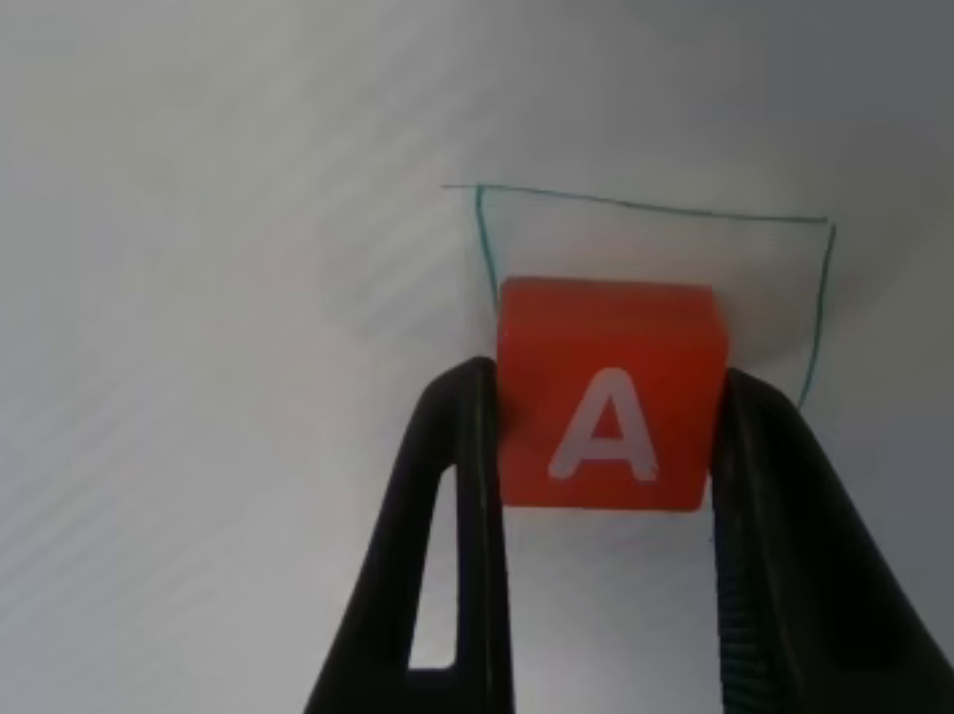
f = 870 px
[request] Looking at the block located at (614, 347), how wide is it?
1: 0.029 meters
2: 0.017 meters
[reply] 1
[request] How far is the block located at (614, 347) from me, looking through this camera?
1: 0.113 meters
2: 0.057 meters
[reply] 1
